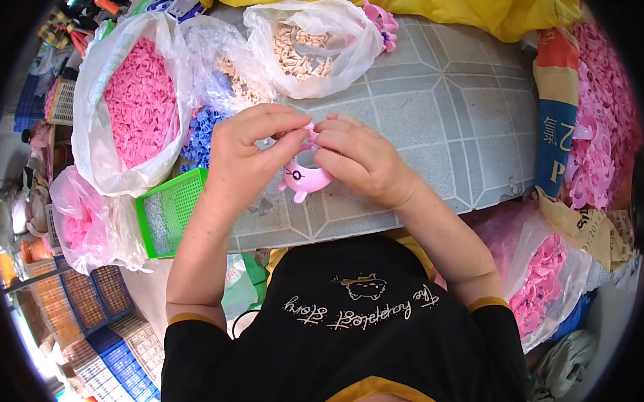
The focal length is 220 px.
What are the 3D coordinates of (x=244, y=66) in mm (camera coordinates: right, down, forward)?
(-121, -211, 274)

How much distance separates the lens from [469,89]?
275 millimetres

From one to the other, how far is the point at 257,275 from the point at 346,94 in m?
0.46

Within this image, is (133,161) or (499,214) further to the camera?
(499,214)

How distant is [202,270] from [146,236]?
1.023 ft

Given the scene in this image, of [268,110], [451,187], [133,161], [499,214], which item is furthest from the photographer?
[499,214]

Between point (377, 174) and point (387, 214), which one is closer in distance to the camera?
point (377, 174)

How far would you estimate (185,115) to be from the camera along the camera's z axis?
31.0 centimetres

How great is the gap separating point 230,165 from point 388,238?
334 mm

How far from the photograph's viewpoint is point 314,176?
212 mm

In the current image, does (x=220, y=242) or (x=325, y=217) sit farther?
(x=325, y=217)

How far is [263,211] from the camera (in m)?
0.35

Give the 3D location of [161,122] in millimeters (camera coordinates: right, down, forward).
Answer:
(-343, -169, 344)

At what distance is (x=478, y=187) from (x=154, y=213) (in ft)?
2.16

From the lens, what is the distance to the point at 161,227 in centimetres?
38.3

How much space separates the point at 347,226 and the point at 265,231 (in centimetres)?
13.8

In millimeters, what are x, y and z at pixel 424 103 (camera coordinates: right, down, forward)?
(167, -159, 296)

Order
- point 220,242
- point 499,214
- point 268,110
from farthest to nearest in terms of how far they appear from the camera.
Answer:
1. point 499,214
2. point 220,242
3. point 268,110

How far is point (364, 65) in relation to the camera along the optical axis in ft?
0.90

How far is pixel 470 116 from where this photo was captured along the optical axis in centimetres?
28.4

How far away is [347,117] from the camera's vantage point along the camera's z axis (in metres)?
0.22

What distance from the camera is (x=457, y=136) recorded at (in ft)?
0.95

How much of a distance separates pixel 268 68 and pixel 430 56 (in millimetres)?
281
